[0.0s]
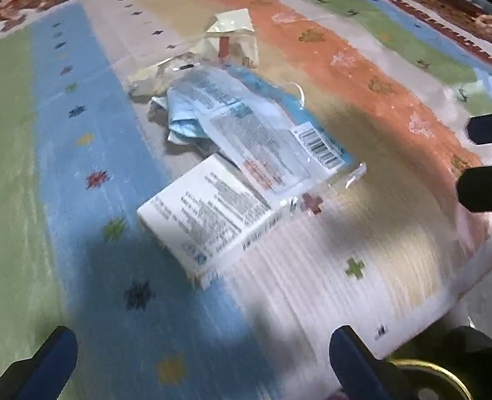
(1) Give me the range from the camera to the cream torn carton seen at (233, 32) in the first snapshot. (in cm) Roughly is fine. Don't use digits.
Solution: thirty centimetres
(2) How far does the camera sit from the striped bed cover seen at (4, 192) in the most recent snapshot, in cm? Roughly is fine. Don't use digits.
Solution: twenty-five centimetres
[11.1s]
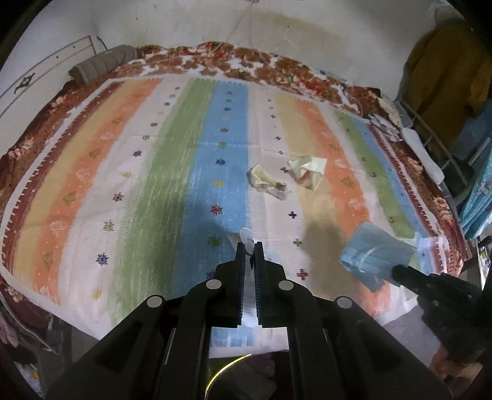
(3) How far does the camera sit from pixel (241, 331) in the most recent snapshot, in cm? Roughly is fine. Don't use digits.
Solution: twenty-three centimetres
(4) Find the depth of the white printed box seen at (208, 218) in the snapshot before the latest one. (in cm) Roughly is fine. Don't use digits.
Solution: twenty centimetres
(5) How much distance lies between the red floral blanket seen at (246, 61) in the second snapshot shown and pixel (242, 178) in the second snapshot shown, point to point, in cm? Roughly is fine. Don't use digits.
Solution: seventy-eight centimetres
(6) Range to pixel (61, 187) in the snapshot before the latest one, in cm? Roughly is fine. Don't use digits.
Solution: twenty-five centimetres
